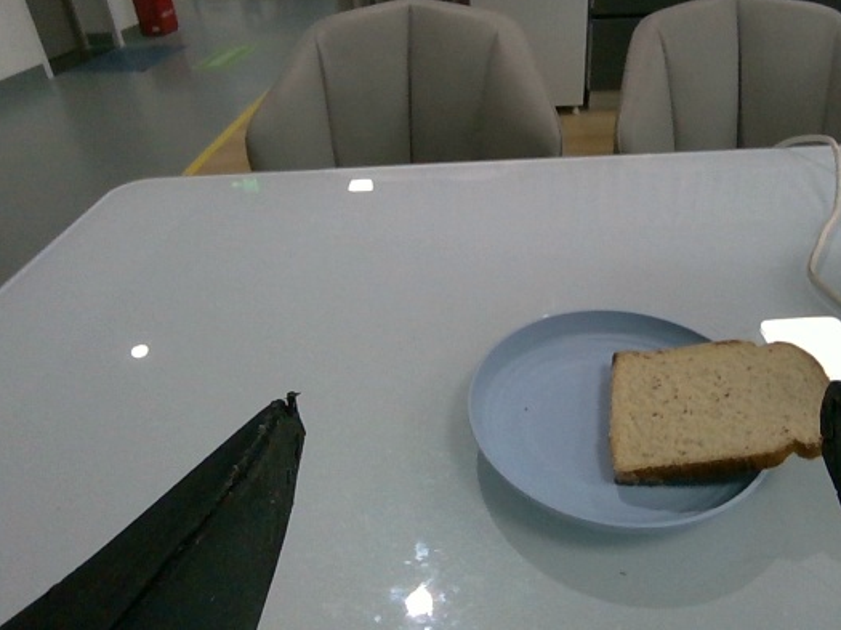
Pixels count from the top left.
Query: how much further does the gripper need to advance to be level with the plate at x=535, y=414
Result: 25.1cm
